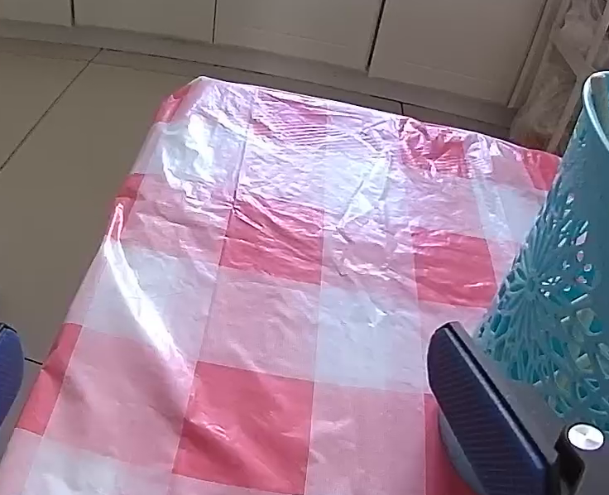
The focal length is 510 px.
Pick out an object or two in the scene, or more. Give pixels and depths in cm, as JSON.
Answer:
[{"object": "red-and-white checked tablecloth", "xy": [268, 393], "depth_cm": 22.3}]

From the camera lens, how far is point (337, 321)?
0.26m

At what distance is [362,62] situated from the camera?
44.11 inches

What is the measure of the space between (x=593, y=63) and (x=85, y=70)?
112.7 cm

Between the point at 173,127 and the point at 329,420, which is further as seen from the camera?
the point at 173,127

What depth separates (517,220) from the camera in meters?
0.34

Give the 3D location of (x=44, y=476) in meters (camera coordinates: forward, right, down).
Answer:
(0.170, -0.098, 0.095)

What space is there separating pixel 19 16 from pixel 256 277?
123.1cm

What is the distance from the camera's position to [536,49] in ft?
3.37

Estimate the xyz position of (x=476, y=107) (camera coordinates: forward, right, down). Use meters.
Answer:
(1.176, 0.432, -0.330)

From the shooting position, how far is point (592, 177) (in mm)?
127

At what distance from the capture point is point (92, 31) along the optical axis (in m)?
1.11

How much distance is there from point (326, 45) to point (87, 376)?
104.3cm

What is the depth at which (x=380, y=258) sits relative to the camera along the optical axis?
28.9 centimetres

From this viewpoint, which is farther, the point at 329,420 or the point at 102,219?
the point at 102,219

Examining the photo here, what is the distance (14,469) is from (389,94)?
116.1 cm

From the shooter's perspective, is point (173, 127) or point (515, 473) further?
point (173, 127)

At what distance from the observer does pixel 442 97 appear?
1171 millimetres
